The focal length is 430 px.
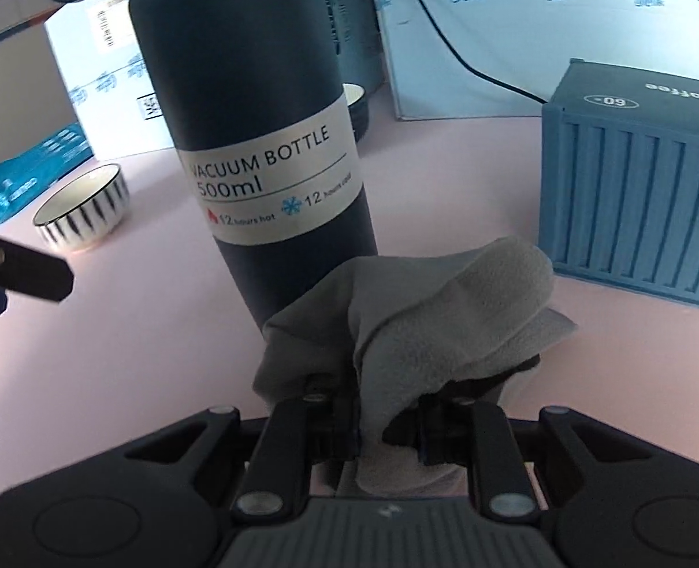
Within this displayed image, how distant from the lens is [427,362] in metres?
0.11

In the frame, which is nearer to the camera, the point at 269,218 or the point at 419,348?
the point at 419,348

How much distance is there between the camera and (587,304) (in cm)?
19.2

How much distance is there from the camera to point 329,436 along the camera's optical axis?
9.2 centimetres

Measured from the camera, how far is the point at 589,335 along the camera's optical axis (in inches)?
7.00

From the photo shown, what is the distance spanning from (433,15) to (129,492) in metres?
0.40

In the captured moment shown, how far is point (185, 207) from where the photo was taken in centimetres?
39.7

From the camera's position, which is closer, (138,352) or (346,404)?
(346,404)

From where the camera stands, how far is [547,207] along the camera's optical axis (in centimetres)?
18.9

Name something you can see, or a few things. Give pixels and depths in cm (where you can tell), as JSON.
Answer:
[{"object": "grey cloth", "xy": [440, 308], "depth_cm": 11.6}, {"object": "black cable", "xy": [457, 55]}, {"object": "shipping container", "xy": [688, 193], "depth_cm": 13.9}, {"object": "dark blue vacuum bottle", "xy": [261, 123], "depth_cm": 12.1}]

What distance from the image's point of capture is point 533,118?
36.6 centimetres

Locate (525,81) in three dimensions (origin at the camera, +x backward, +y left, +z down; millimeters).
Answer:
(-343, -160, -189)

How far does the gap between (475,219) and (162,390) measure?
217 millimetres

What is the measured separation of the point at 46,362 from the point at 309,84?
294 millimetres

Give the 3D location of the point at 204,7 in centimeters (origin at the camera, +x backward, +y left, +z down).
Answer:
(-9.4, 4.1, -7.4)

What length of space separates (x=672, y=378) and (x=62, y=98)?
230.5 cm

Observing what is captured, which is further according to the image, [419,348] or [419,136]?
[419,136]

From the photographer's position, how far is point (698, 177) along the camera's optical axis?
0.432ft
